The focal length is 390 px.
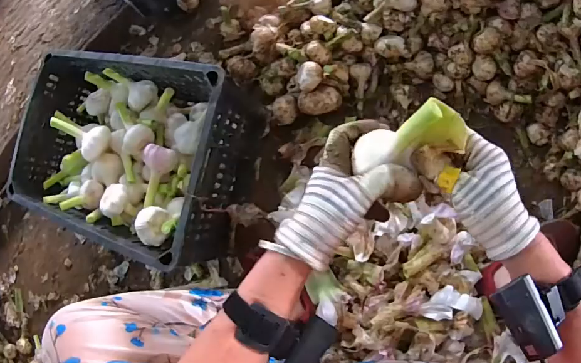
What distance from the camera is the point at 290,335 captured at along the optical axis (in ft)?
1.044

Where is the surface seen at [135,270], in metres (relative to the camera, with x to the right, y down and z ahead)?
(-0.326, 0.177, 0.746)

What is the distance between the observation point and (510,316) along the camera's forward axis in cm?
24.5

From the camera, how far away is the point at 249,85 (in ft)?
2.487

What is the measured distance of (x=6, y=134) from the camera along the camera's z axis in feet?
2.645

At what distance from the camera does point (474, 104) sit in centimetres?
64.7

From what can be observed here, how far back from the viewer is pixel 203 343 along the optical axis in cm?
29.6

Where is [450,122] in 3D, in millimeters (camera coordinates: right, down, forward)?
(122, -48, 278)

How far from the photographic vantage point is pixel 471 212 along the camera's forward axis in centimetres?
28.2

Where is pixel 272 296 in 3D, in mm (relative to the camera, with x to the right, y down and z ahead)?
(-16, 94, 308)

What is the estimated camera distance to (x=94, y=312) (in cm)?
35.2

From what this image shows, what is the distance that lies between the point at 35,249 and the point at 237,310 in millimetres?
785

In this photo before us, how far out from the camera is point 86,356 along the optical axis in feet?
1.019
